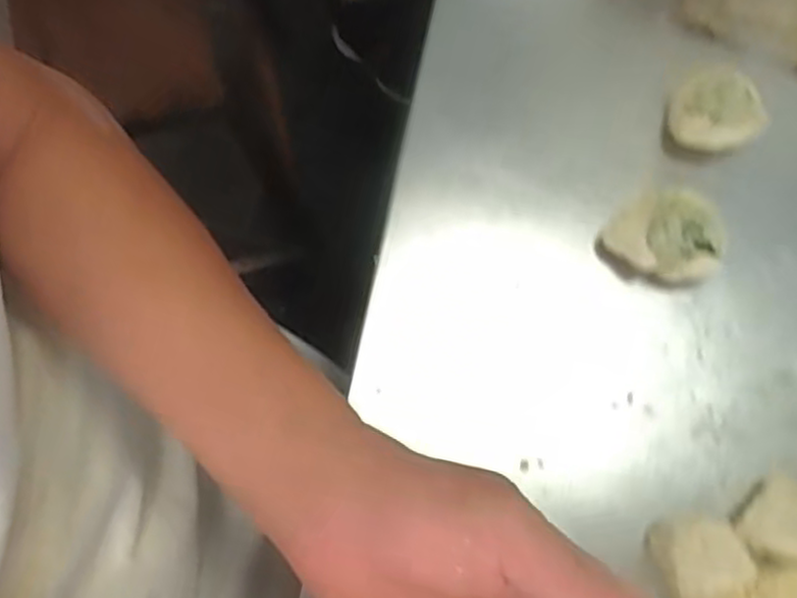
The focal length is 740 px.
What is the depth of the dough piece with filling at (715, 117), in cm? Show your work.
Edge pixels: (664, 115), (767, 115)
Physical span ≈ 6.1 cm
Apparent span = 767 - 664 = 103 px
Distance from the camera = focal length * physical span / apparent span = 740 * 6.1 / 103 = 43.8 cm
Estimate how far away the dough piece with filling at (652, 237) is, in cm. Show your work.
Edge pixels: (595, 240), (724, 239)
Physical span ≈ 7.2 cm
Apparent span = sqrt((724 - 595)^2 + (240 - 239)^2) = 129 px
Distance from the camera = focal length * physical span / apparent span = 740 * 7.2 / 129 = 41.3 cm
